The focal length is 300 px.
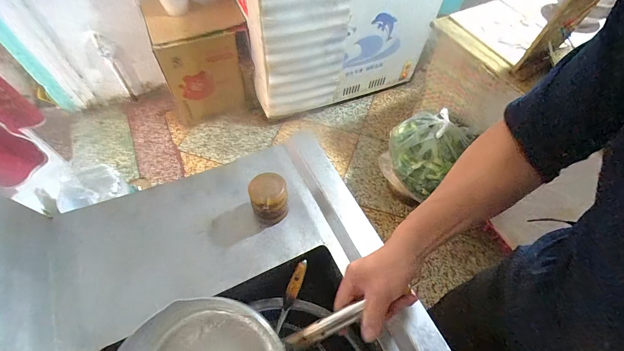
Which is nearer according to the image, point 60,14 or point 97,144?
point 60,14

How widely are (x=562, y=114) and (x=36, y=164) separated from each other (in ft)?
3.355

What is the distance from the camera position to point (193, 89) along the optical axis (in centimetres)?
161.3

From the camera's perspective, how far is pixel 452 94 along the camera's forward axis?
1.205 metres

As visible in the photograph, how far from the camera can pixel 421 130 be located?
1.149 meters

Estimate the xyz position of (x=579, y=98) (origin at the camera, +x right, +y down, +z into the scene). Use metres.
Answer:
(0.300, -0.086, 0.335)

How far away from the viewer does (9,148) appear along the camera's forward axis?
0.651m

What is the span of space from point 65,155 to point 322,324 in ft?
6.024

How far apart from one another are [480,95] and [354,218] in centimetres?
84.9

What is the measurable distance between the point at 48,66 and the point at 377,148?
1707 millimetres

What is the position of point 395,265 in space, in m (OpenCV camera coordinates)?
(0.111, 0.120, 0.398)

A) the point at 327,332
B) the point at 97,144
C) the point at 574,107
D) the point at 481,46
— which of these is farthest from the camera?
the point at 97,144

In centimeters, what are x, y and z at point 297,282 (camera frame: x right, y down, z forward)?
(-2.9, 20.9, 58.5)

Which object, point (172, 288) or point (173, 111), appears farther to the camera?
point (173, 111)

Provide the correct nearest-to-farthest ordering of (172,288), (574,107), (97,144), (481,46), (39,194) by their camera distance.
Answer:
(574,107) < (172,288) < (39,194) < (481,46) < (97,144)

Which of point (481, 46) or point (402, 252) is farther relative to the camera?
point (481, 46)

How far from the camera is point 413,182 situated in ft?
4.030

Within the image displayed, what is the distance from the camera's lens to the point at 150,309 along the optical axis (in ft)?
1.640

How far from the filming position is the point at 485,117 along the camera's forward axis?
1175mm

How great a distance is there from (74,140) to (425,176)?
70.62 inches

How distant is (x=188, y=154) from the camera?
5.379 feet

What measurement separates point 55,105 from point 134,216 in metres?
1.552

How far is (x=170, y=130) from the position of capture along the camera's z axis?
167.8 centimetres
